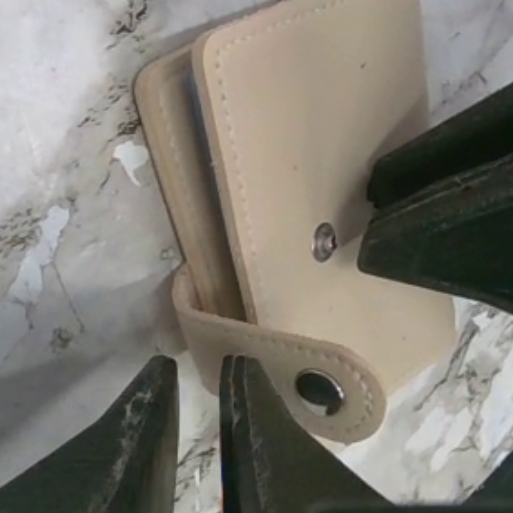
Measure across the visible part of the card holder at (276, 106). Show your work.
Real size ≈ 8.4 cm
Edges: (271, 6), (328, 437)
Apparent size = √((328 − 271)² + (437 − 6)²) = 435 px
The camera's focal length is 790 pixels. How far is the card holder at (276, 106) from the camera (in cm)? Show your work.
Depth = focal length × real size ÷ apparent size = 790 × 8.4 ÷ 435 = 15.3 cm
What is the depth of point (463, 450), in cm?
28.9
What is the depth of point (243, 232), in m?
0.157
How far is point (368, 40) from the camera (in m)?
0.174
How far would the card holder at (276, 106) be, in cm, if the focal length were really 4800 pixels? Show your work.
Depth = focal length × real size ÷ apparent size = 4800 × 8.4 ÷ 435 = 92.7 cm
